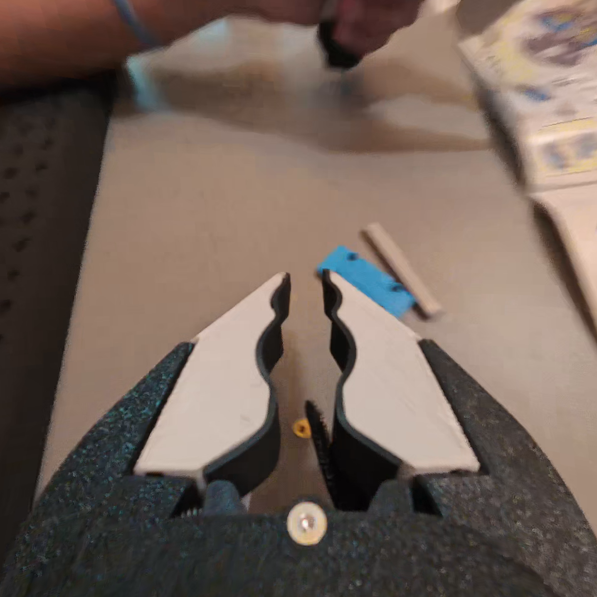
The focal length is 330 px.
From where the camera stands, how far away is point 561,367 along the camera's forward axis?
0.166 metres

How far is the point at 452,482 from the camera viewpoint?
5.9 cm

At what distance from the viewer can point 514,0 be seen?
0.169 m

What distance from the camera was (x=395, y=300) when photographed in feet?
0.612

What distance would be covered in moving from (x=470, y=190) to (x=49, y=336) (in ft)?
0.911

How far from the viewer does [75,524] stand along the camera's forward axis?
5.5 cm

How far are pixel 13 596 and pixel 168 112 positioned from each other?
31.4 cm

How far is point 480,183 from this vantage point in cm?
21.5

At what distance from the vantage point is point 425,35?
0.275m

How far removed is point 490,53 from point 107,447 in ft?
1.098

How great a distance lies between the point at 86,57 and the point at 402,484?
33.3 centimetres

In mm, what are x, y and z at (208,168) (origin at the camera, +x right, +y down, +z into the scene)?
(-65, -96, 256)

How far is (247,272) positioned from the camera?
217 mm

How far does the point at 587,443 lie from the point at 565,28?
29.4 centimetres

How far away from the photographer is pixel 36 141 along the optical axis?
0.261 meters

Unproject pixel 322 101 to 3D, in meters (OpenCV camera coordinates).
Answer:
(0.020, -0.152, 0.265)

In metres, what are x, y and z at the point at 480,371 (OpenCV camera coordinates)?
(0.097, 0.039, 0.171)
